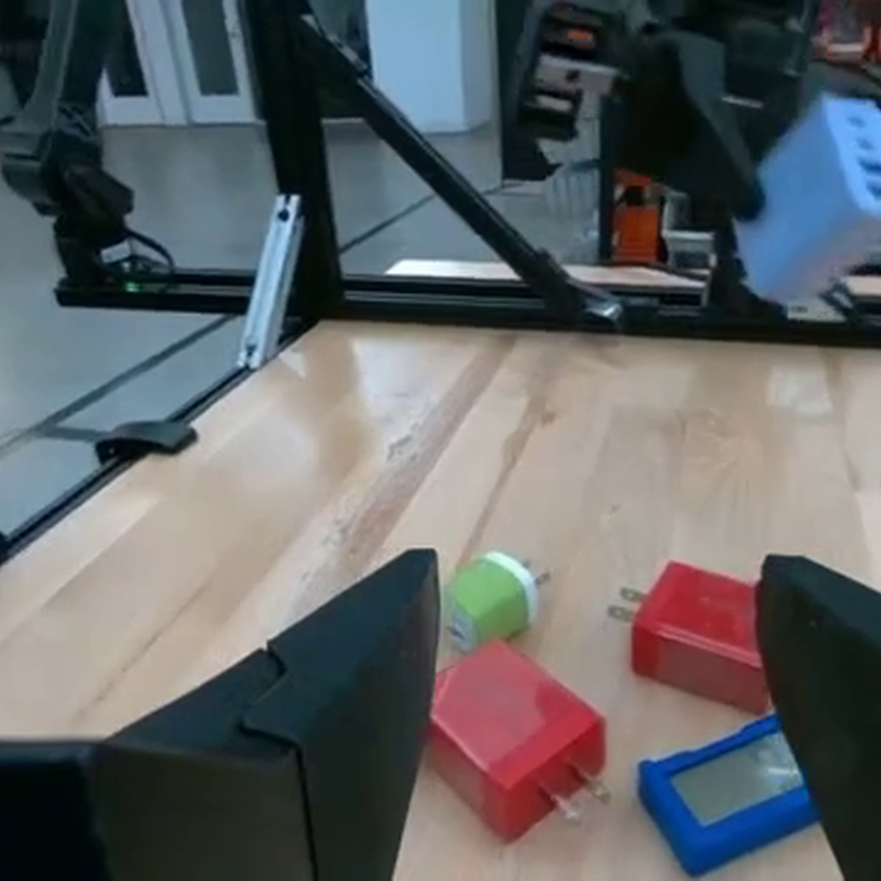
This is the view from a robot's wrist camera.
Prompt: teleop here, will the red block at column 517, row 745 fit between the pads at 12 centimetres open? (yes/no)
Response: Yes.

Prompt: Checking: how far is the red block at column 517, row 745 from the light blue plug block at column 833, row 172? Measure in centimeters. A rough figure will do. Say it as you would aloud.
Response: Twenty-one centimetres.

